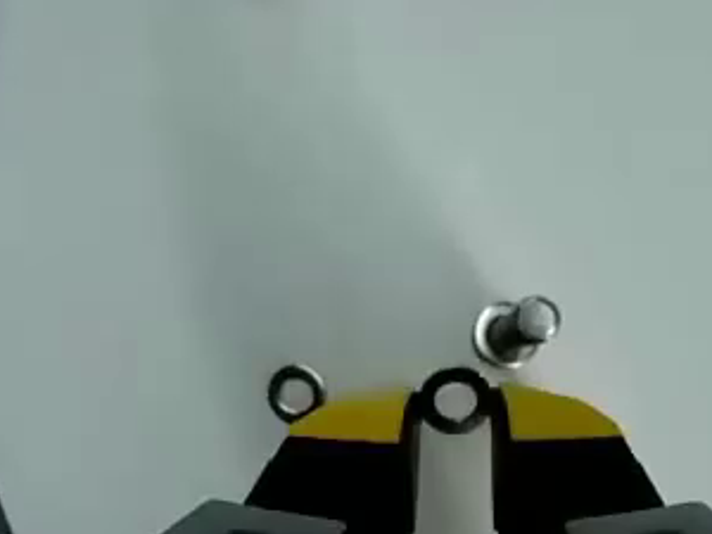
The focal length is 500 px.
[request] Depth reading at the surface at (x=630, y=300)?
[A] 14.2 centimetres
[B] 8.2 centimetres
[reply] [A]
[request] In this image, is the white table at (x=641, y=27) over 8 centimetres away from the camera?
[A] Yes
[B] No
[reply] [A]
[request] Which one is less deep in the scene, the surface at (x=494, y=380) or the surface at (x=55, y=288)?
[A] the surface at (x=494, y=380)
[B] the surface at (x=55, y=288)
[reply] [A]
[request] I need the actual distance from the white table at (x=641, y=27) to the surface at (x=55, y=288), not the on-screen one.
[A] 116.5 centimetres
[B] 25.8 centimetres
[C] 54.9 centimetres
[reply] [B]
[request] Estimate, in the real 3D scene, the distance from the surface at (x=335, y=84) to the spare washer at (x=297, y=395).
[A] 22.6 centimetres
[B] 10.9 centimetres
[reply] [B]
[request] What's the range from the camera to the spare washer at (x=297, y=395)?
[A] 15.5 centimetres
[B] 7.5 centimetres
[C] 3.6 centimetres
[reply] [A]
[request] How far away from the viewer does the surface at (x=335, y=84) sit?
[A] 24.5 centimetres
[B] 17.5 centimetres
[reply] [B]
